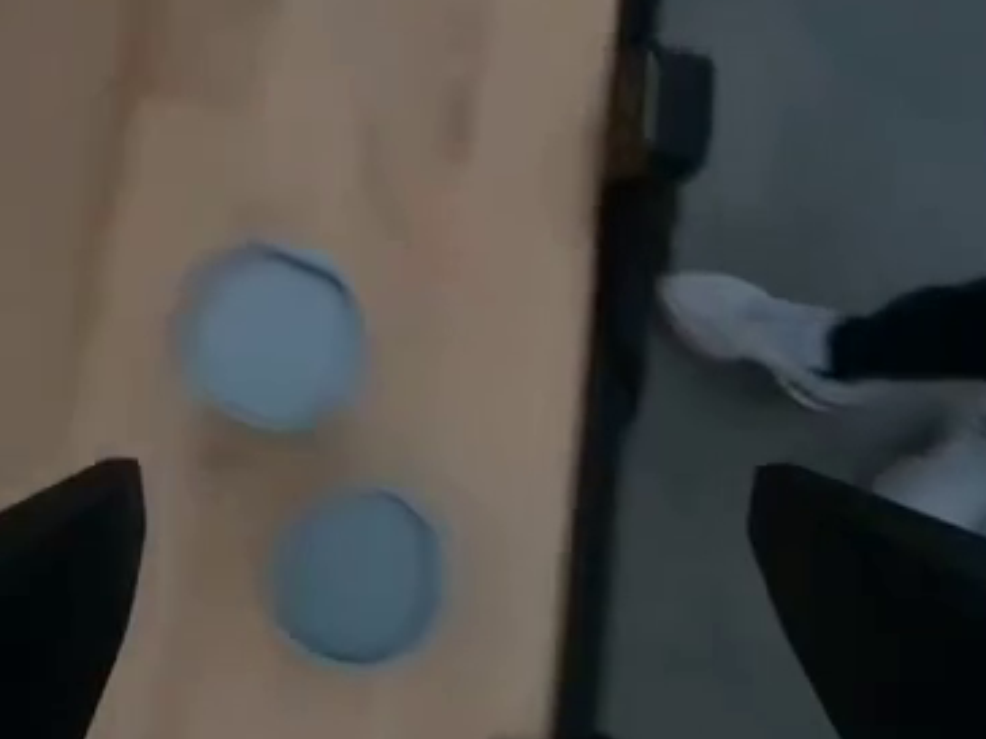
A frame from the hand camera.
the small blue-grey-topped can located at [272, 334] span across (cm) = 6.4
